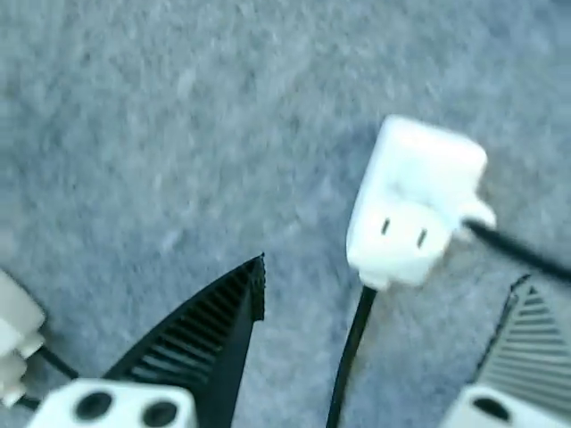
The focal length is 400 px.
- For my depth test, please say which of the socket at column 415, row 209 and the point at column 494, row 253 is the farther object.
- That's the point at column 494, row 253.
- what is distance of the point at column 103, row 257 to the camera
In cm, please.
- Roughly 17.3 cm from the viewpoint.
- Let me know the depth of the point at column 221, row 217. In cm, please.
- That's 15.6 cm.
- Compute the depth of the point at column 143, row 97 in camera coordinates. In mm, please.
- I'd estimate 143 mm.
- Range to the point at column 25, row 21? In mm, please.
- The camera is 138 mm from the point at column 25, row 21.
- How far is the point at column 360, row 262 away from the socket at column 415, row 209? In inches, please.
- ~1.0 in
